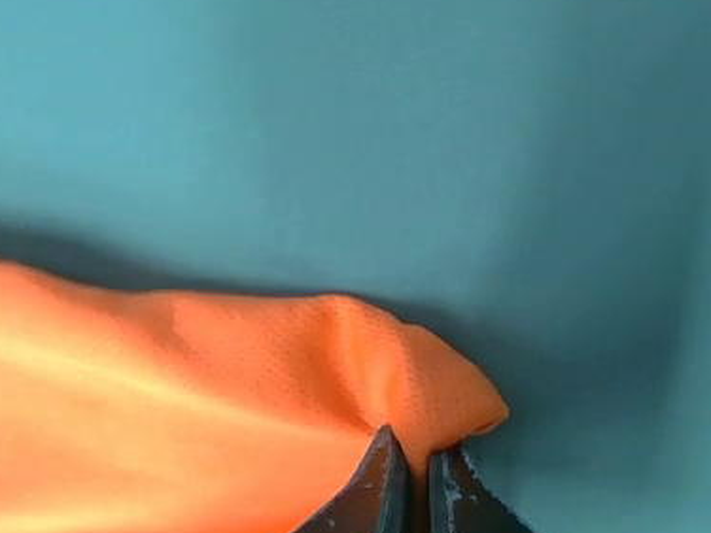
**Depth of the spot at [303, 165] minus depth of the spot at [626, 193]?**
About 2.1 cm.

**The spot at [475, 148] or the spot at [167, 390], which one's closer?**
The closer one is the spot at [475, 148].

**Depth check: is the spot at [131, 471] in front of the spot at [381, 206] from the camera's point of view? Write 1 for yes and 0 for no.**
0

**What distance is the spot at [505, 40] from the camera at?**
12.1 cm.

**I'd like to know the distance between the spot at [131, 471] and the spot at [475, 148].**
Around 9.9 cm.

